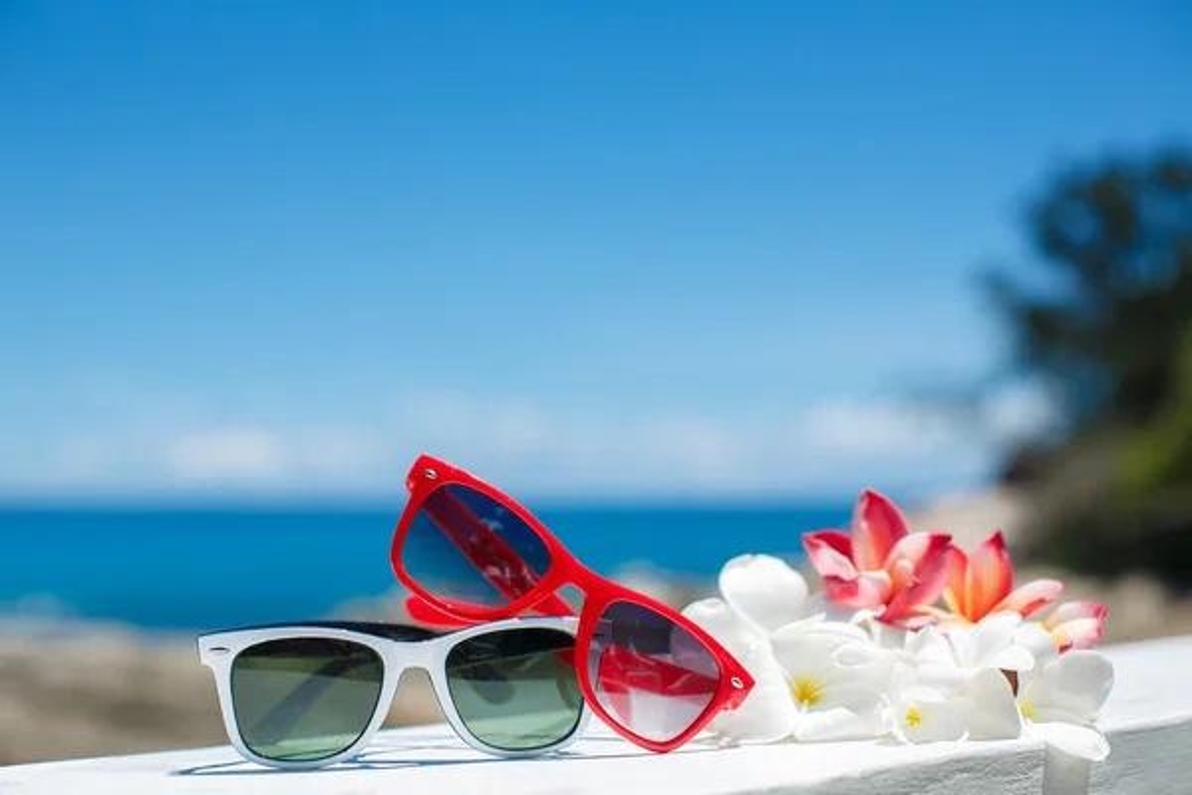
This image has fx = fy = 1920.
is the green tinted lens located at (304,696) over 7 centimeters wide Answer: No
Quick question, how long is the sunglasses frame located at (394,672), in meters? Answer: 0.140 meters or so.
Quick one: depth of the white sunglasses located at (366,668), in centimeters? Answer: It's about 69.0 centimeters away.
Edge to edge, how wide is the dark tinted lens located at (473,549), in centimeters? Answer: About 5.3 centimeters across.
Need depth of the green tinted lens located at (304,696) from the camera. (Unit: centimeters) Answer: Roughly 68.1 centimeters.
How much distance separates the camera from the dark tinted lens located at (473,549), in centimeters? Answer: The dark tinted lens located at (473,549) sits about 71.7 centimeters away.
